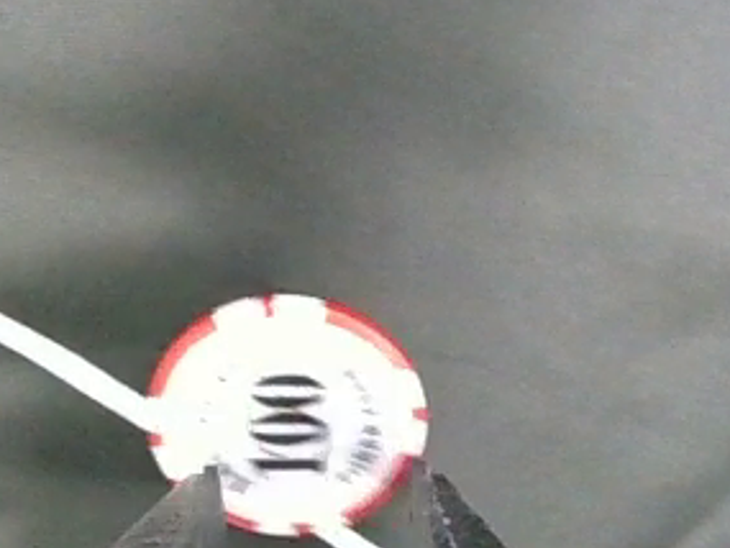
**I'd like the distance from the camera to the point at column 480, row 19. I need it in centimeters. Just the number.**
13.1

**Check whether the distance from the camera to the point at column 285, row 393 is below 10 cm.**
no

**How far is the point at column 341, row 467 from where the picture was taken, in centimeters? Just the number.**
15.3

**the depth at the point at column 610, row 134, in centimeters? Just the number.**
13.7

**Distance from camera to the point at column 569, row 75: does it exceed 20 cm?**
no

